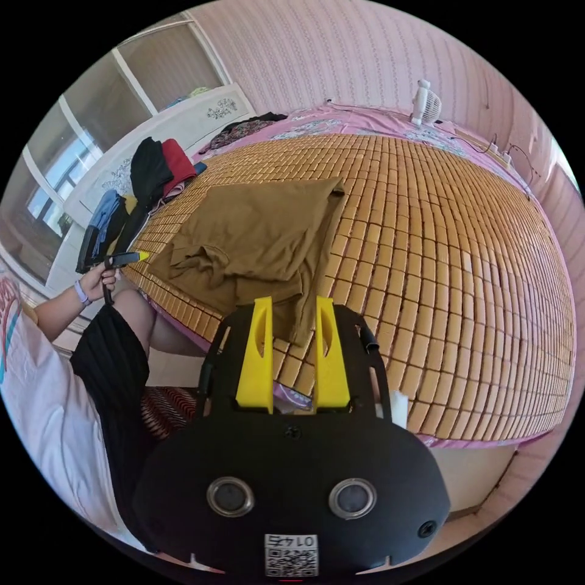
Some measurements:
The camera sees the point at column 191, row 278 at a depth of 12 inches.
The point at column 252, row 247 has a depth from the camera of 11 inches.
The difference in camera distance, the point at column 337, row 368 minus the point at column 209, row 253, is -9 inches.
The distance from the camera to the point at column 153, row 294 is 13 inches.
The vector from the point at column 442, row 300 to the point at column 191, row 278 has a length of 16 inches.
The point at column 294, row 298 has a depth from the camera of 9 inches.
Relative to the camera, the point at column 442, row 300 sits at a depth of 7 inches.
